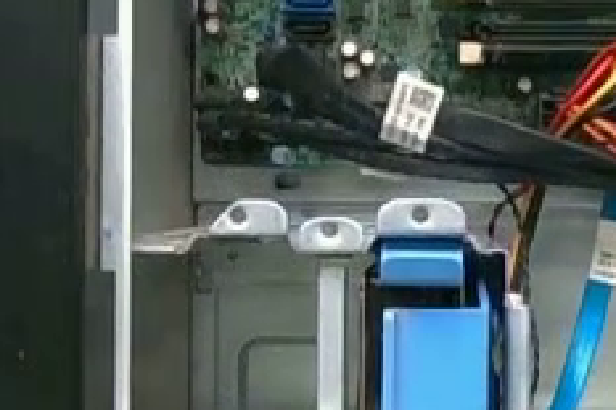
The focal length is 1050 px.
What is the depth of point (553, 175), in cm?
28.5
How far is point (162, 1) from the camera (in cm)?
31.5
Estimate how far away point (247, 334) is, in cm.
36.4
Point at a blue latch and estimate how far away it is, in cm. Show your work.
Location: (432, 342)
Endpoints: (383, 342), (488, 340)
Span in pixels = √((488 - 383)² + (342 - 340)²) = 105 px
Physical span ≈ 2.1 cm
Distance = focal length × physical span / span in pixels = 1050 × 2.1 / 105 = 21.0 cm
